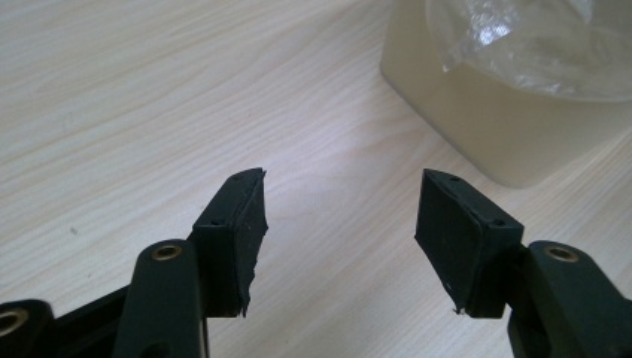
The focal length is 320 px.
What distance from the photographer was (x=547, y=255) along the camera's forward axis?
0.07m

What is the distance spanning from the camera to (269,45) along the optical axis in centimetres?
25.3

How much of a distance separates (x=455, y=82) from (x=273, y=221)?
130 mm

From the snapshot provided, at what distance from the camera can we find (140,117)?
0.704ft

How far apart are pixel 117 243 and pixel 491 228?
0.18 metres

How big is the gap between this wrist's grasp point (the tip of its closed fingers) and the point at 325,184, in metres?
0.08

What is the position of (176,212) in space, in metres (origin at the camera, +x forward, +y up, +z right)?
(0.183, -0.019, -0.079)

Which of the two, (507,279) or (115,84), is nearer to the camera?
(507,279)

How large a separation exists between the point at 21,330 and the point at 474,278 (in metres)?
0.09

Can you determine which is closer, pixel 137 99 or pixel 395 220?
pixel 395 220

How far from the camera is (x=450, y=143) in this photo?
0.700 ft

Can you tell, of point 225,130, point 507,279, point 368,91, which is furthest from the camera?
point 368,91

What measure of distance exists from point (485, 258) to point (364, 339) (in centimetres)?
10.2

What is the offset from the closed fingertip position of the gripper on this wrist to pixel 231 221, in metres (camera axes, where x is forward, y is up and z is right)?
(-0.039, -0.002, -0.029)

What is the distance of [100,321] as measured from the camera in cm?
6.5

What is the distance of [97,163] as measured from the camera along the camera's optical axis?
0.20 metres

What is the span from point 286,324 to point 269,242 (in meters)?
0.04

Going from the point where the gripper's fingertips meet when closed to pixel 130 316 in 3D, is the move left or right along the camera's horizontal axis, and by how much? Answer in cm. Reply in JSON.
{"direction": "left", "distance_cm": 4.0}

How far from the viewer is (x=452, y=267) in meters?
0.09

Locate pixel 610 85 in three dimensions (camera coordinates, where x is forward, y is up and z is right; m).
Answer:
(0.126, 0.037, 0.116)

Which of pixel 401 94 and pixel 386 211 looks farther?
pixel 401 94

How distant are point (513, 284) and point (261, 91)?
19.7cm

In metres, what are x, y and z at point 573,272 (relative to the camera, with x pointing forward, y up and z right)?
(0.063, -0.018, 0.050)

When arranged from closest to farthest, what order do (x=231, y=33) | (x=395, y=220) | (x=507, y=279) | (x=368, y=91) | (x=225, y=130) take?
(x=507, y=279) → (x=395, y=220) → (x=225, y=130) → (x=368, y=91) → (x=231, y=33)

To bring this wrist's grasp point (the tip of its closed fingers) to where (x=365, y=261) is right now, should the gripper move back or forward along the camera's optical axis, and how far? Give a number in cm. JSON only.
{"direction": "forward", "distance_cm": 6.0}

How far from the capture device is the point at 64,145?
0.662 feet

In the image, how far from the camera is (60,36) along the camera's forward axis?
0.817ft
